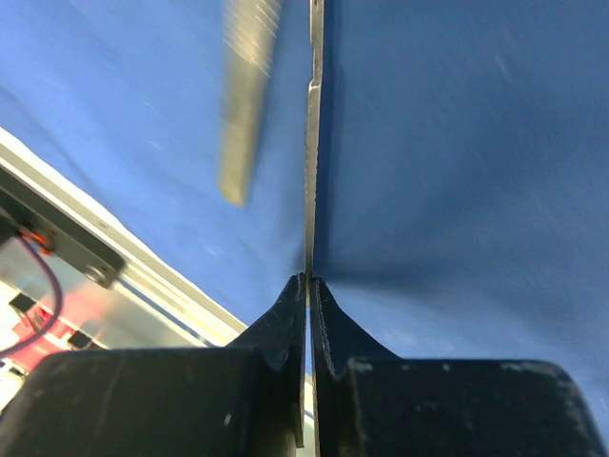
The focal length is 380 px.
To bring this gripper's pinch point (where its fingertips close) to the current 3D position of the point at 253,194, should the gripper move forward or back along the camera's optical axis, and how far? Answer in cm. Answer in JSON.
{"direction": "back", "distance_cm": 2.4}

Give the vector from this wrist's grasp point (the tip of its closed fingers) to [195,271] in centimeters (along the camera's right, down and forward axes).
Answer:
(-6.3, 0.3, 5.7)

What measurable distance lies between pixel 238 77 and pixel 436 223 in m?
0.062

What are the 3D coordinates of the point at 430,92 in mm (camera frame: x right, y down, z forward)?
(23, -28, 73)

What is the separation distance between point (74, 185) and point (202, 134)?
0.398ft

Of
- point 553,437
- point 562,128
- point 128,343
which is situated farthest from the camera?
point 128,343

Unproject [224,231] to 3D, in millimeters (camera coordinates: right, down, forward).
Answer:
(-36, -1, 155)

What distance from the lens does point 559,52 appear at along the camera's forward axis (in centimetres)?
5.9

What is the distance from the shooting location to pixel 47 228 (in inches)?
9.81

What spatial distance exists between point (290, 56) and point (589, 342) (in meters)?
0.112

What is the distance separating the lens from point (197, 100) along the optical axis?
0.339ft

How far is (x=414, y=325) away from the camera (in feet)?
0.465

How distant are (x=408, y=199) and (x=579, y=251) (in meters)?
0.041

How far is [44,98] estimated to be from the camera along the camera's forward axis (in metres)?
0.142

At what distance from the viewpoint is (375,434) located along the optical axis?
0.098ft

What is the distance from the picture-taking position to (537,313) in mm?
107

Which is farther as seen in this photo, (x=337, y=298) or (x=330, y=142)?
(x=337, y=298)

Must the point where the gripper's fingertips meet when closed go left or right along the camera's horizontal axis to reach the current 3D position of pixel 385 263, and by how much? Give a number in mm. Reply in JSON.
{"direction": "right", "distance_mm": 25}

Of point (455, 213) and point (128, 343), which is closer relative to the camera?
point (455, 213)

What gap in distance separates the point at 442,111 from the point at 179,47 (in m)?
0.066

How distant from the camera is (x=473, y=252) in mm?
102

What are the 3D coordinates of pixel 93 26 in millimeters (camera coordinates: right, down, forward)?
(-60, -58, 102)

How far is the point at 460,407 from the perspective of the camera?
3.0 cm

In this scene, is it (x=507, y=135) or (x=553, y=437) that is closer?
(x=553, y=437)

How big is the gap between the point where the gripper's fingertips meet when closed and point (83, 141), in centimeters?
11.0

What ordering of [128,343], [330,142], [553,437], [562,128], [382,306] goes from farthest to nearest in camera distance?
[128,343], [382,306], [330,142], [562,128], [553,437]

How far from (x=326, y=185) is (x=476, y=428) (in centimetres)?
8.2
